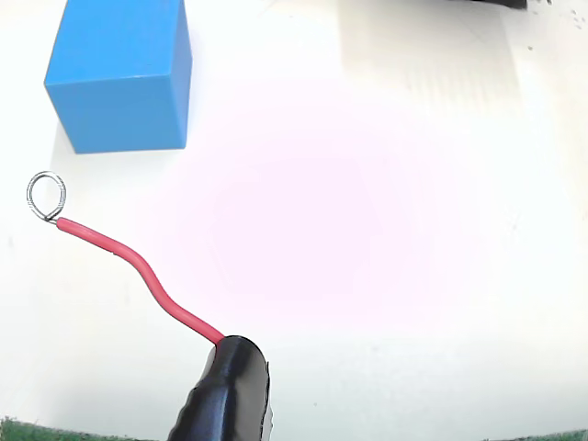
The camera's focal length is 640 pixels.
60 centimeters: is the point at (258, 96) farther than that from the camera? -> no
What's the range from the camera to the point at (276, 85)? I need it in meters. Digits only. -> 0.281
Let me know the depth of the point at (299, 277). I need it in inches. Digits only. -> 9.6
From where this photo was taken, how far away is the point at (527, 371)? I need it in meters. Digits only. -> 0.233
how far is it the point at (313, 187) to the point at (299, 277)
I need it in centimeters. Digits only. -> 3.9
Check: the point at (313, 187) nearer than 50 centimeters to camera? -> yes
